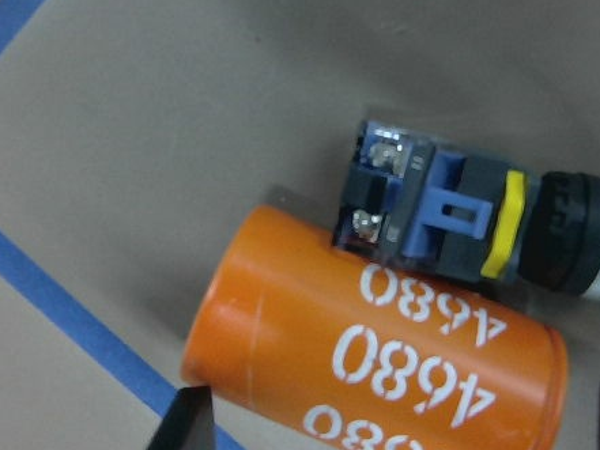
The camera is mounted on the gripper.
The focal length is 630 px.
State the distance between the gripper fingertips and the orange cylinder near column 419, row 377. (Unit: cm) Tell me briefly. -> The fingertips are 2.8 centimeters from the orange cylinder.
